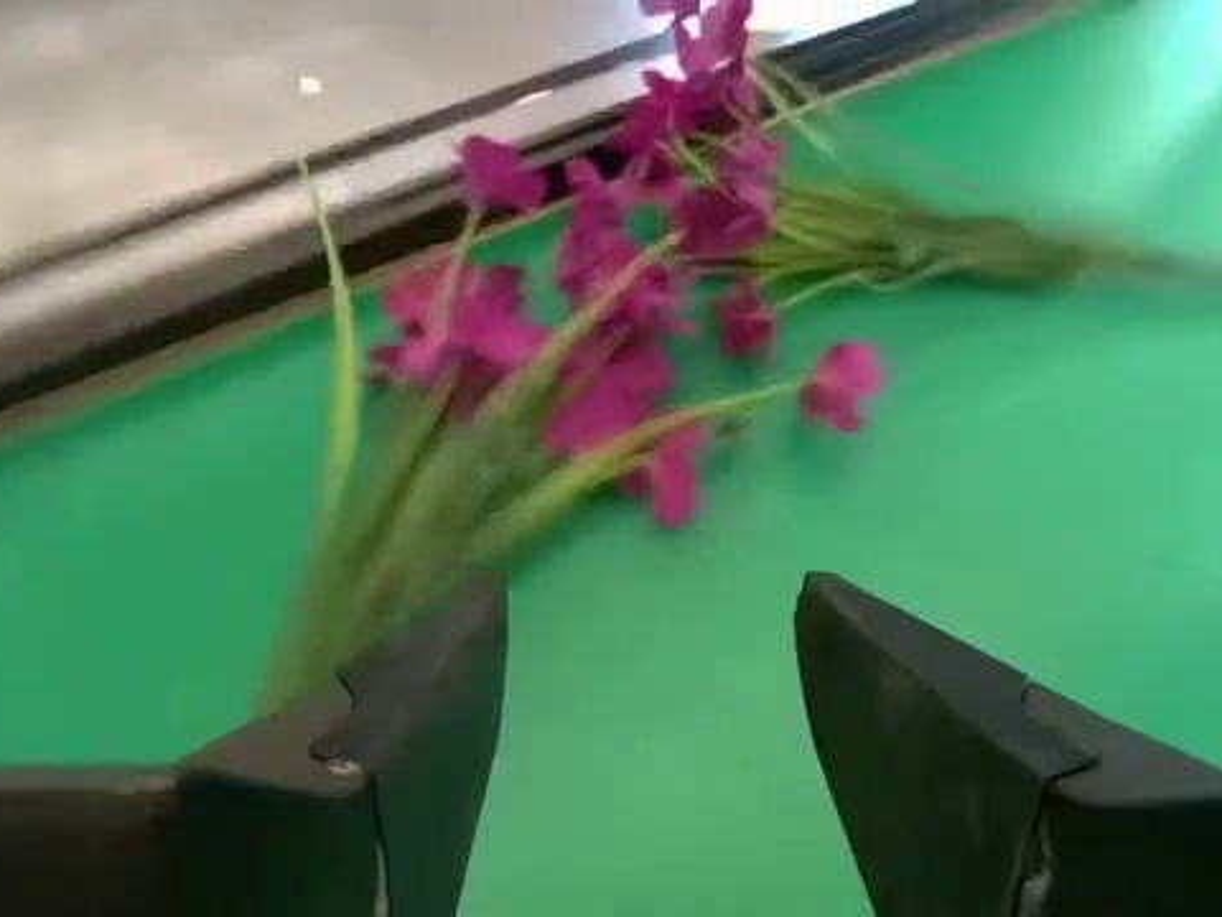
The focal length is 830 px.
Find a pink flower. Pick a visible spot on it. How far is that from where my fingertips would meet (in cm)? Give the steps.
Where the fingertips would meet: at (658, 612), depth ≈ 11.0 cm
Pink flower: at (846, 380), depth ≈ 28.2 cm
Ahead = object depth − fingertip depth = 28.2 − 11.0 = 17.2 cm
Right of the fingertips ≈ 8.0 cm
Down from the fingertips ≈ -4.9 cm
Total distance = √(ahead² + right² + down²) = √(17.2² + 8.0² + (-4.9)²) = 19.6 cm
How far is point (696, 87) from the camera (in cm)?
31.6
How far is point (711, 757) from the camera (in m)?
0.219
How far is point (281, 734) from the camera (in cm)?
6.3
